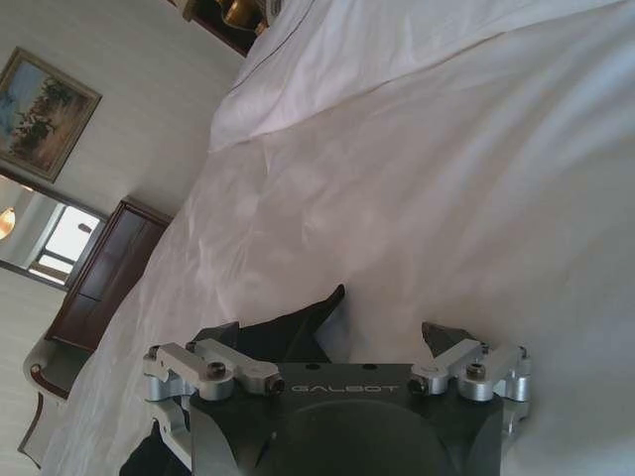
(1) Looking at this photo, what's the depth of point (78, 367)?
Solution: Approx. 2.83 m.
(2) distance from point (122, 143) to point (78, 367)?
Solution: Approx. 1.74 m.
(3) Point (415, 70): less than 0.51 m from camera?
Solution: Yes.
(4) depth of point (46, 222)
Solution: Approx. 2.96 m.
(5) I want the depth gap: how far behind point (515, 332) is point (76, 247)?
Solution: Approx. 2.91 m.
